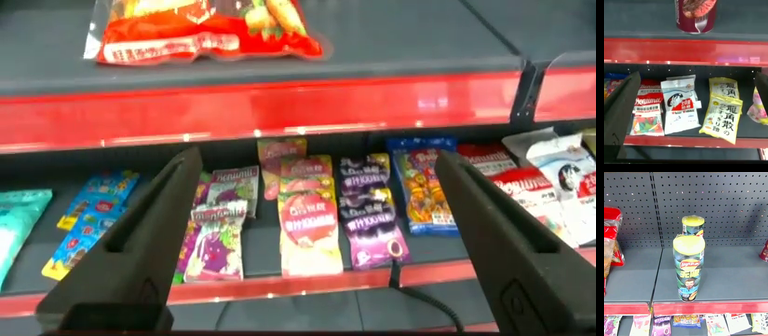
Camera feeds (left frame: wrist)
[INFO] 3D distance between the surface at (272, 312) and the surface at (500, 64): 82.8 centimeters
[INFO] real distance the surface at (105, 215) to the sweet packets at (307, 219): 39.3 centimeters
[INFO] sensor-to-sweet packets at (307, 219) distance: 58.3 centimeters
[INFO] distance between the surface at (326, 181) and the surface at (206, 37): 44.8 centimeters
